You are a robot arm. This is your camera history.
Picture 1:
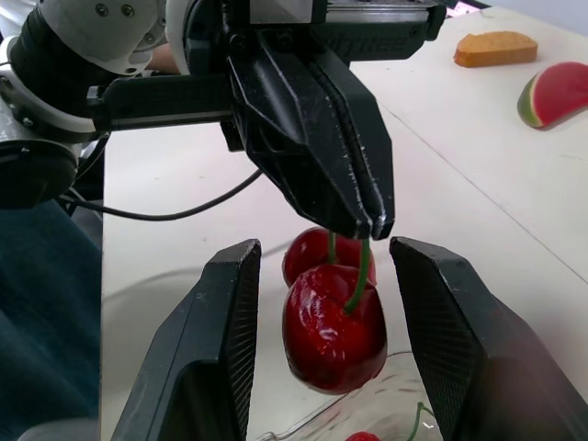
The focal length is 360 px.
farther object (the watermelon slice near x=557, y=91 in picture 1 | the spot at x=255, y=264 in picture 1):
The watermelon slice near x=557, y=91 in picture 1
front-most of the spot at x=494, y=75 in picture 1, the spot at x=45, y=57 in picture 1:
The spot at x=45, y=57 in picture 1
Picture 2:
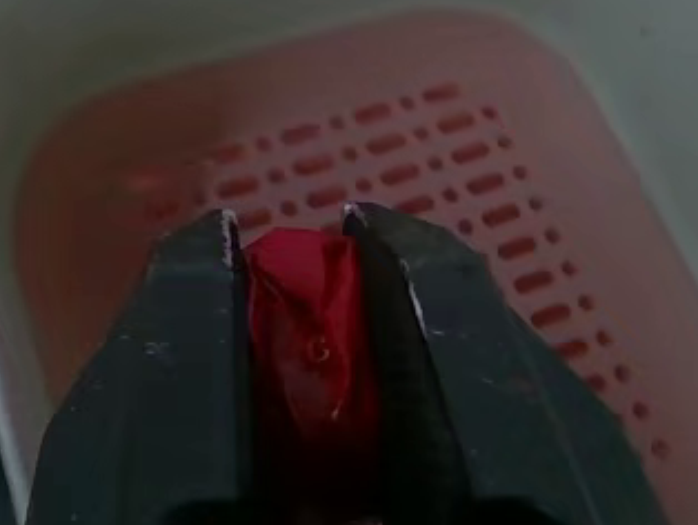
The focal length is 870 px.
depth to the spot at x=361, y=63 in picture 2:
7.4in
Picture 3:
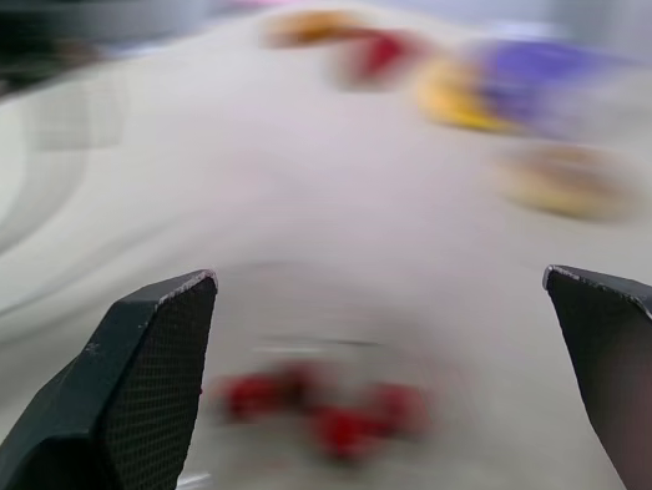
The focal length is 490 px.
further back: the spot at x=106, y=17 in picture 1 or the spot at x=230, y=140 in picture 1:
The spot at x=106, y=17 in picture 1
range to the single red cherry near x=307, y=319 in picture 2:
3.1in
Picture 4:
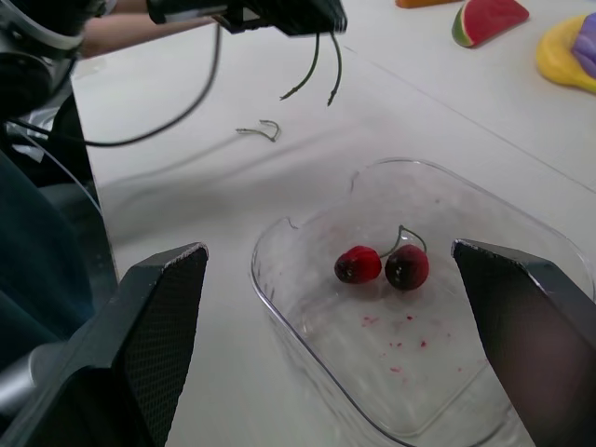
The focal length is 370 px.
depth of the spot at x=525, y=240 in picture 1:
12.6in
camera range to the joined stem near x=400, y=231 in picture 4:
11.4in
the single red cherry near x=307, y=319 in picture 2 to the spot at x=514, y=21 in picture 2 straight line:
5.1in
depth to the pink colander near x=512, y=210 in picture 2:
7.8in
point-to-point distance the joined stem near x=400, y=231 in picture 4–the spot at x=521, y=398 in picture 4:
8.8in
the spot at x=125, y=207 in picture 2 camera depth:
6.9in
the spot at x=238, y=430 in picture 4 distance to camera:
8.5in
